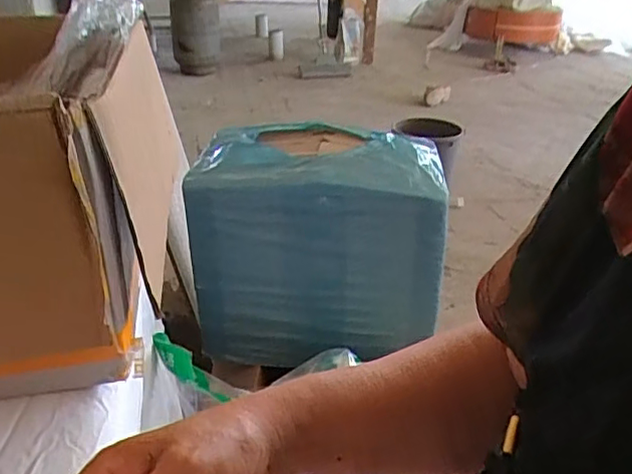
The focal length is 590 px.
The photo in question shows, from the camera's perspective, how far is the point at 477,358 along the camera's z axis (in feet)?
1.20

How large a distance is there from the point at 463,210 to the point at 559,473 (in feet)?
7.17

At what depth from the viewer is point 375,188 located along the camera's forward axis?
915 millimetres

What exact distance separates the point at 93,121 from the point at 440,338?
0.26m

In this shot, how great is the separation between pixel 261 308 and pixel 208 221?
18.3 cm

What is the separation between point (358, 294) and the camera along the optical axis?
0.98 metres

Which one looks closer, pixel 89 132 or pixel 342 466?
pixel 342 466

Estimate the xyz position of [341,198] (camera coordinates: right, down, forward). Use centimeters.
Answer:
(4.0, -6.0, 91.5)

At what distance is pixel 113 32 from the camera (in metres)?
0.54

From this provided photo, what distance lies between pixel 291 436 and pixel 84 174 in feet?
0.66

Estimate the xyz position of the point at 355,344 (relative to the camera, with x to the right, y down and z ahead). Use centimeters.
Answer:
(6.9, 18.7, 102.7)

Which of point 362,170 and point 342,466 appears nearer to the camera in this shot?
point 342,466

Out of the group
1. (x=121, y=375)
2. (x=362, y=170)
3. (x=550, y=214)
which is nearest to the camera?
(x=550, y=214)

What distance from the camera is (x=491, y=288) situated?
32.4 centimetres

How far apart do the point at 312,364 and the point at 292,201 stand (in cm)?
25.0

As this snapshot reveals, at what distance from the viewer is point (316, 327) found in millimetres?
1019

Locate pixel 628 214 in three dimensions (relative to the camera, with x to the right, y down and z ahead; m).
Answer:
(0.125, -0.009, 0.237)

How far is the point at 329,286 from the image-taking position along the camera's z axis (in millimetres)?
981

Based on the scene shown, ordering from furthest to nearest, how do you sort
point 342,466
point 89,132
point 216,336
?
1. point 216,336
2. point 89,132
3. point 342,466

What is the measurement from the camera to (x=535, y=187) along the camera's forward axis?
2584 millimetres

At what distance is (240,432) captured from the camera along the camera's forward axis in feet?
0.93

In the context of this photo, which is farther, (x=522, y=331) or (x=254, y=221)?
(x=254, y=221)

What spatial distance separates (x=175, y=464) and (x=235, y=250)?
726 mm
